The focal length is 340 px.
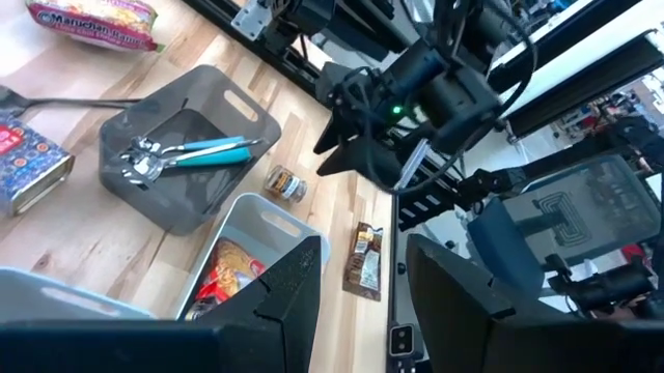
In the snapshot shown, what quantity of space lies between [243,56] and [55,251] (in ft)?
1.444

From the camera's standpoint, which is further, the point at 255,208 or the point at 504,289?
the point at 255,208

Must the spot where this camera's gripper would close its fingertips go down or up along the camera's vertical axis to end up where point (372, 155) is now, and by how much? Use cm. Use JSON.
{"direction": "up", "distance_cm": 5.5}

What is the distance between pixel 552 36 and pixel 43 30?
2.398 feet

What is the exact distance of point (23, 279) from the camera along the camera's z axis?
0.787 ft

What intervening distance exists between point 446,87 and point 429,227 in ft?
6.290

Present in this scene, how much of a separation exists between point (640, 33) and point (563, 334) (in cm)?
492.5

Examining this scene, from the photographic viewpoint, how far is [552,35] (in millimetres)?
549

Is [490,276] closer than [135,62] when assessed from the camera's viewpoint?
Yes

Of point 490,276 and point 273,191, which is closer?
point 490,276

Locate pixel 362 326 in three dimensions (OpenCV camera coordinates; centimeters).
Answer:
(4.2, 20.8, 50.9)

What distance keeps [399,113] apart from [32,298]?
381 mm

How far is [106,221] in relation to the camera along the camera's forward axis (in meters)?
0.355

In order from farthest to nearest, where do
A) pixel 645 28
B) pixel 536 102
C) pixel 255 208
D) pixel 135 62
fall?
pixel 536 102, pixel 645 28, pixel 135 62, pixel 255 208

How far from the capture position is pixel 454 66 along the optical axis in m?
0.331

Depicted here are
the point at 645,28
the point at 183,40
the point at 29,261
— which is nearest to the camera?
the point at 29,261

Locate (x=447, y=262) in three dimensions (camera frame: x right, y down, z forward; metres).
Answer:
(0.028, 0.018, 0.083)

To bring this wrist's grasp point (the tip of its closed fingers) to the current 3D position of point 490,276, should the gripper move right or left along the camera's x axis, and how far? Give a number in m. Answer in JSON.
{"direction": "right", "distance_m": 0.025}

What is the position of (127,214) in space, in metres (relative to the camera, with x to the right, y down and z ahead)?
(-0.231, 0.028, 0.371)

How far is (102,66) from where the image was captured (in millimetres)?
431

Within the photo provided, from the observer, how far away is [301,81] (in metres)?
0.677

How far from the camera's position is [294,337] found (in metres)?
0.067

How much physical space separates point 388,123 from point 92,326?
0.381 metres

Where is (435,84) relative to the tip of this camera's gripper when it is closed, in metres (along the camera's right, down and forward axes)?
(0.093, -0.127, 0.235)

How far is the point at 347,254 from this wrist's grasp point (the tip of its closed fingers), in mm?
457

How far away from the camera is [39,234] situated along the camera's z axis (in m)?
0.315

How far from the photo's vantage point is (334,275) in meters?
0.522
